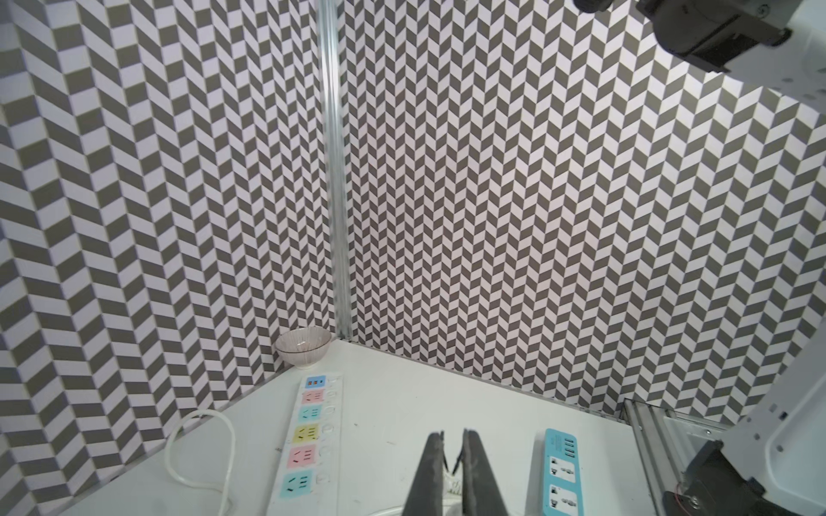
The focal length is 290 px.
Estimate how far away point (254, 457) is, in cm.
44.3
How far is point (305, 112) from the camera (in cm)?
63.3
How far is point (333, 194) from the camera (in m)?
0.717
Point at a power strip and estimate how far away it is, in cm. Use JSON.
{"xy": [560, 477], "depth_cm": 40.2}
